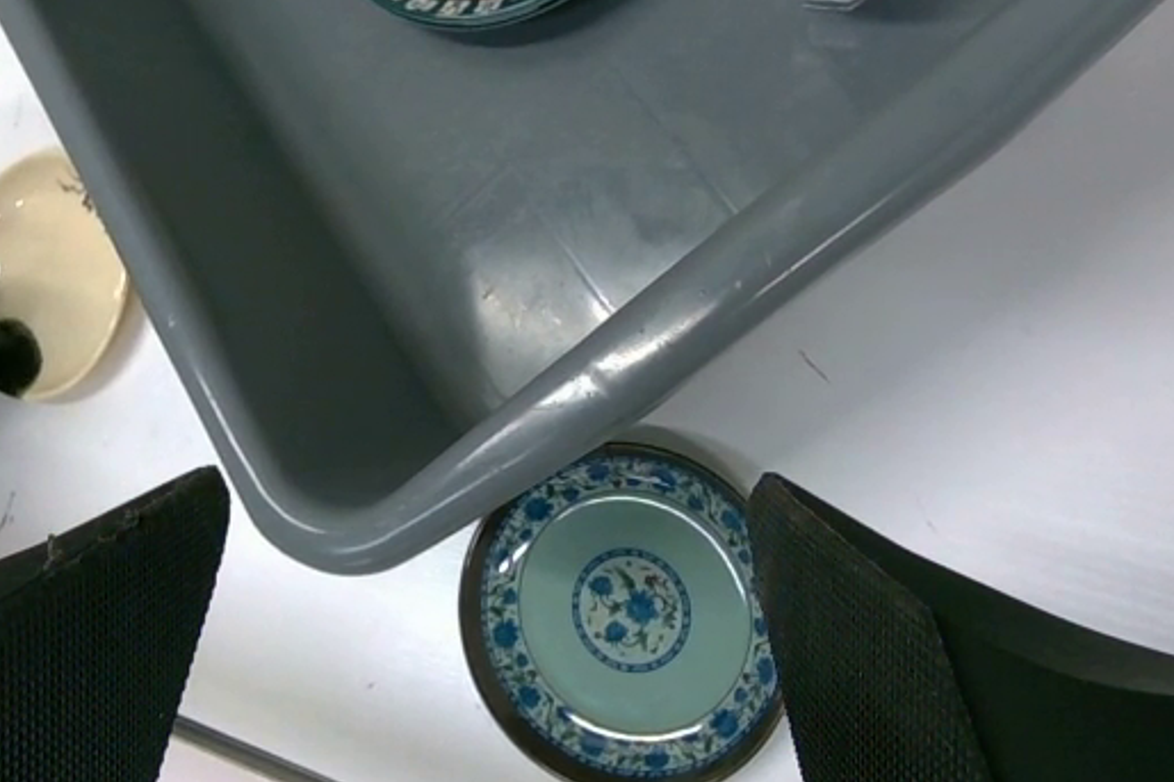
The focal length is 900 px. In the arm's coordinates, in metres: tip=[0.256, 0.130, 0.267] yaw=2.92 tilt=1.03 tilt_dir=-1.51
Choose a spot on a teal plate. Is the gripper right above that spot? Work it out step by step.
Teal plate: at (618, 648)
Where the gripper would land: (756, 473)
Offset right in the image ≈ -0.060 m
Offset up in the image ≈ -0.077 m
Image right, in the arm's axes = (cos(yaw), sin(yaw)) = (cos(2.92), sin(2.92)) = (-0.976, 0.220)
Image up, in the arm's axes = (-sin(yaw), cos(yaw)) = (-0.220, -0.976)
Move = offset right · image right + offset up · image up = -0.060 · (-0.976, 0.220) + (-0.077) · (-0.220, -0.976) = (0.075, 0.062) m
New position = tip + move = (0.256, 0.130) + (0.075, 0.062) = (0.331, 0.192) m
Length of the move = √(0.075² + 0.062²) = 0.097 m
Lined up (within 0.02 m)? 0.097 ≥ 0.02, so no
